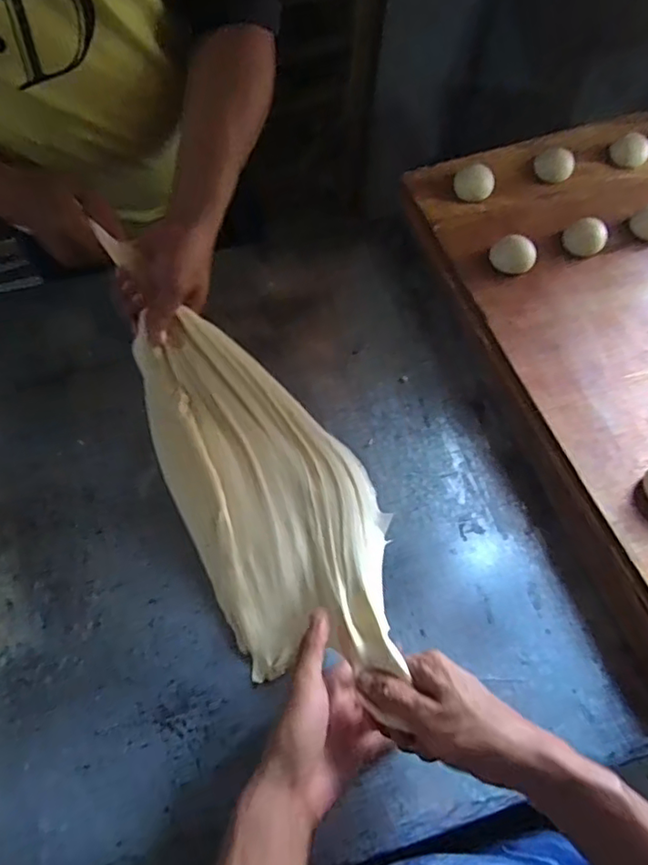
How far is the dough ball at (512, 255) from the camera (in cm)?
63.0
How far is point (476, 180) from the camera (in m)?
0.661
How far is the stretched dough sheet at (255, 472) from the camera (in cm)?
53.5
